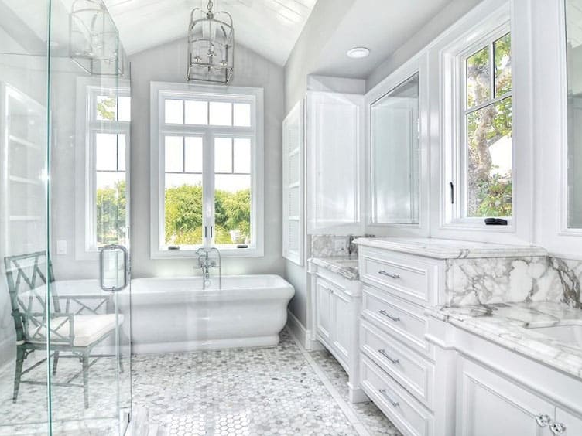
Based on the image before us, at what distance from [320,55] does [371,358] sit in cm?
216

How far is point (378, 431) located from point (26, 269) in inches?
82.7

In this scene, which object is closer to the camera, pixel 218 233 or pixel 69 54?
pixel 69 54

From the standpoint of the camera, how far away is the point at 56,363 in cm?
159

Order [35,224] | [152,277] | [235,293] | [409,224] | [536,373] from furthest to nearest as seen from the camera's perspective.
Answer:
[152,277]
[235,293]
[409,224]
[35,224]
[536,373]

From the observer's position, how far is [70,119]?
1.86 meters

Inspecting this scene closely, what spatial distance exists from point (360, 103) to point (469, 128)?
1.29m

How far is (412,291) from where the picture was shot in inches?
65.9

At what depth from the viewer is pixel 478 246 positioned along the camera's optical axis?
1.65 meters

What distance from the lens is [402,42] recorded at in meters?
2.55

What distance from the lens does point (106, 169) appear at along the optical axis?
2164 millimetres

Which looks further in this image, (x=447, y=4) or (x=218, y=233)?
(x=218, y=233)

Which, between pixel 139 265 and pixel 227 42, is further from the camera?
pixel 139 265

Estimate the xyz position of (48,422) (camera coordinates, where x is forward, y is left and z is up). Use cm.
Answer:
(154, 107, -90)

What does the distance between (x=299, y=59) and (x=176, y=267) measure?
8.08 feet

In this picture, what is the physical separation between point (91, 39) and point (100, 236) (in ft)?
3.88

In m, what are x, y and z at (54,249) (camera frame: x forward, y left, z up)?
(1.90, 1.28, -0.17)

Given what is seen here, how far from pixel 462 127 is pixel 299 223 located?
5.36 ft

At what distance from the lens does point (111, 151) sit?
226cm

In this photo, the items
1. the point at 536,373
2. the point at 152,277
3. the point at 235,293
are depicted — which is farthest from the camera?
the point at 152,277

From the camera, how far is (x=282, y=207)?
405cm

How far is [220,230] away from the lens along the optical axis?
3991mm

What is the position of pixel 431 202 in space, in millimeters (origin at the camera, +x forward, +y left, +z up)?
(2273, -870, 94)
